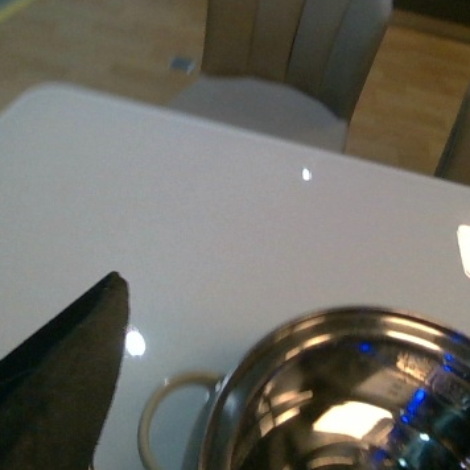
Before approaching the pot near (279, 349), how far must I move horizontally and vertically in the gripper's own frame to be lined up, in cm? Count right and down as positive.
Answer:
0.1, 18.7
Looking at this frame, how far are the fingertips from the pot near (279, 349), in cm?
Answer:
24.5
